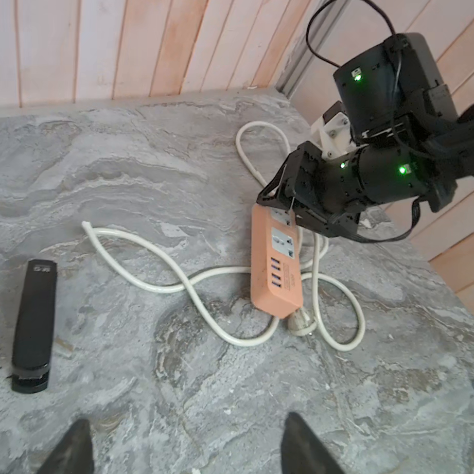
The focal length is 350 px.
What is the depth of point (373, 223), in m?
0.574
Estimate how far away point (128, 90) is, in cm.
55.0
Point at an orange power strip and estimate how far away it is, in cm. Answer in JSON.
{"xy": [277, 265], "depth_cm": 38.7}
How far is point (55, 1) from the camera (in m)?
0.398
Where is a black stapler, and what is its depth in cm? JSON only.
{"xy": [35, 327], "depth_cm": 27.6}
